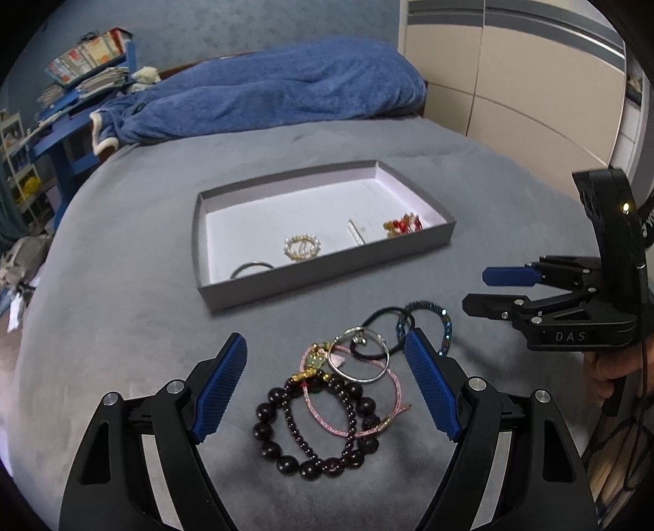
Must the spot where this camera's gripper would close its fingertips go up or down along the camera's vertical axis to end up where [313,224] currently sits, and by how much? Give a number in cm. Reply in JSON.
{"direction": "up", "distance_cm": 9.1}

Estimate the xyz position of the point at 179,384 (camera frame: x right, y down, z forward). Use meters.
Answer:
(-0.053, 0.041, 0.072)

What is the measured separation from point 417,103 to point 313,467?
3.805ft

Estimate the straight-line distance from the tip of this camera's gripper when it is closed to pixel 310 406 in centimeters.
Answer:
6.6

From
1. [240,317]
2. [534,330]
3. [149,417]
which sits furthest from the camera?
[240,317]

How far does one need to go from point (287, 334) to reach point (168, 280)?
15.6 cm

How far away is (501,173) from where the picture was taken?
515 mm

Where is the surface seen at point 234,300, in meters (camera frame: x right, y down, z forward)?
(-0.083, 0.027, 0.214)

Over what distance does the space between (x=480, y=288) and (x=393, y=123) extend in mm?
796

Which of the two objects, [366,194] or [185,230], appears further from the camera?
[366,194]

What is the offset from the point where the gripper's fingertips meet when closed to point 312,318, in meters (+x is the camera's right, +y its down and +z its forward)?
(-0.012, 0.008, 0.086)

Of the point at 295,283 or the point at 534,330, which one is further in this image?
the point at 295,283

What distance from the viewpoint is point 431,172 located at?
46.8cm

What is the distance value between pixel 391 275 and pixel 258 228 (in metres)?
0.171

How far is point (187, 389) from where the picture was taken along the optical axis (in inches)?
2.78

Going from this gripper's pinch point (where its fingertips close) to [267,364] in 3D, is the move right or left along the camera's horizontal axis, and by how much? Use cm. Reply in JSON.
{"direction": "left", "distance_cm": 4.6}

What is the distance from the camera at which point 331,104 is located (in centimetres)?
81.9

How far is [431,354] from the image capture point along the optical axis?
0.093m

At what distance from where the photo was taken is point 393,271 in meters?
0.260

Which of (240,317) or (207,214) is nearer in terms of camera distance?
(240,317)

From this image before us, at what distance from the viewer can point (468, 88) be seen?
3.426ft

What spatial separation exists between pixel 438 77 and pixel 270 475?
1971 mm

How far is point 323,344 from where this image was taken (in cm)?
19.5

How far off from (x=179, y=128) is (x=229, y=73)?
0.366 metres

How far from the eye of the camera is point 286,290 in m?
0.233

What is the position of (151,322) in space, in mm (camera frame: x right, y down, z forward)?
(-175, 53, 202)

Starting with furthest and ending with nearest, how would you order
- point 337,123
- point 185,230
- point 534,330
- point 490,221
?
point 337,123
point 490,221
point 185,230
point 534,330
